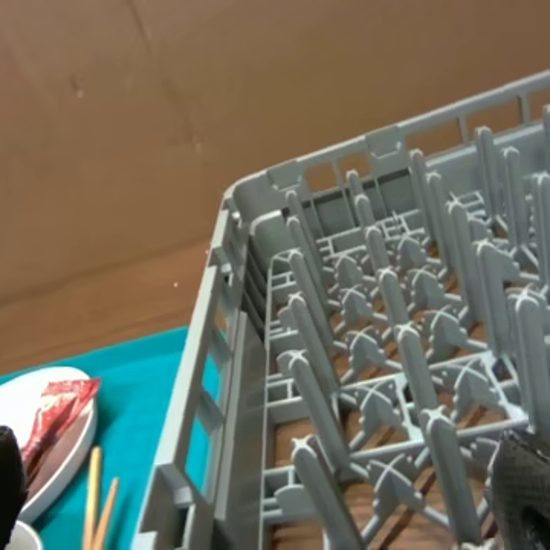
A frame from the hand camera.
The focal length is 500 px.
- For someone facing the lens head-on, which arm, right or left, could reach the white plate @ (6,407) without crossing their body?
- right
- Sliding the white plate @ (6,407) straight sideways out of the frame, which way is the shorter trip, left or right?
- left
